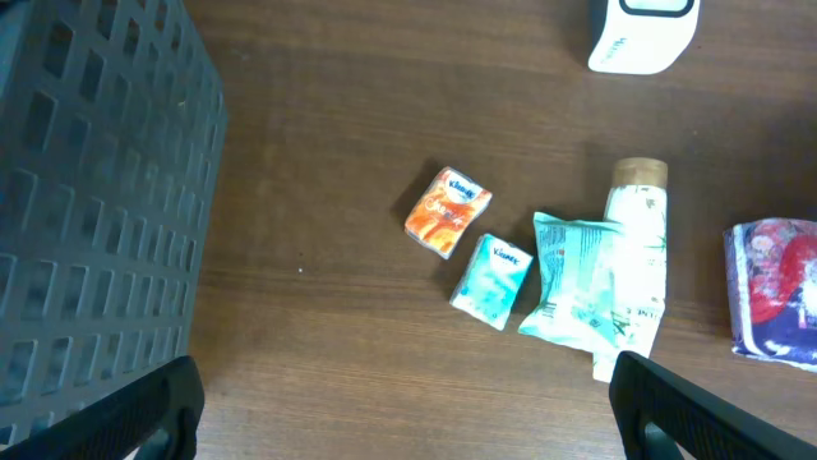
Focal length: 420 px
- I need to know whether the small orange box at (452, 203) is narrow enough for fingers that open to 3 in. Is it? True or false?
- True.
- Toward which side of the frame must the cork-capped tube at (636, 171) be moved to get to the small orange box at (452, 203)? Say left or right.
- Left.
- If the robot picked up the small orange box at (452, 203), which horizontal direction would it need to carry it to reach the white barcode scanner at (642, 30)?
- Right.
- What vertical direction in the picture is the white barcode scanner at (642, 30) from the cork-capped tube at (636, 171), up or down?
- Up.
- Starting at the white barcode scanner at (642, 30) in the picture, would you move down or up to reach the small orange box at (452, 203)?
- Down.
